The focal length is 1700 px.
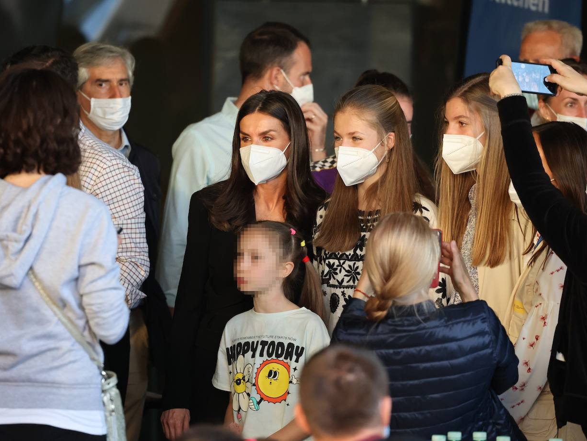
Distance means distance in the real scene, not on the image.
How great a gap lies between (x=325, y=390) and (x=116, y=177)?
2870 millimetres

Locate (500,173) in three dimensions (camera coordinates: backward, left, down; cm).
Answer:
(-704, -85, -20)

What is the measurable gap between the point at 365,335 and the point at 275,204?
1.98 m

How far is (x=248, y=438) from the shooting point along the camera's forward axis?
19.7 ft

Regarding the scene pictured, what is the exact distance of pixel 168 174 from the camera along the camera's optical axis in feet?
41.5

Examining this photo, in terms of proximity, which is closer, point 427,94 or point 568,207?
point 568,207

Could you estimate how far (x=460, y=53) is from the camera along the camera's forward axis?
10470 mm

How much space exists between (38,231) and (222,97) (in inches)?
303

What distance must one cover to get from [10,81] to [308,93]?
495 centimetres

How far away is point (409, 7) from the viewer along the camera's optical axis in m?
12.5

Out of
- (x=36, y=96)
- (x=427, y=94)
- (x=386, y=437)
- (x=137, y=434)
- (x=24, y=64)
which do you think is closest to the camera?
(x=386, y=437)

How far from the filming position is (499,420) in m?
5.50

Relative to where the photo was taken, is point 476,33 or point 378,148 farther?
point 476,33

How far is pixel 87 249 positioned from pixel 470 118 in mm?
2872

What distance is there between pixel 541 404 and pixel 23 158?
8.75 feet

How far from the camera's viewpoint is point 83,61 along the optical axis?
897 cm

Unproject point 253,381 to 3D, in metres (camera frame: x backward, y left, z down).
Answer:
(-6.04, 0.14, 0.57)

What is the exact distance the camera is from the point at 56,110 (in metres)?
4.87

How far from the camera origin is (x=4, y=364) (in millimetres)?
4714

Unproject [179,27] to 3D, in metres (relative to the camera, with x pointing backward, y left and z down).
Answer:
(-12.17, 0.82, -1.37)

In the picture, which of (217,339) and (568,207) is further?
(217,339)

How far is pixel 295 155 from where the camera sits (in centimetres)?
705

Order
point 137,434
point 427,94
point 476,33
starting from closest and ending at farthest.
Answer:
point 137,434 → point 476,33 → point 427,94
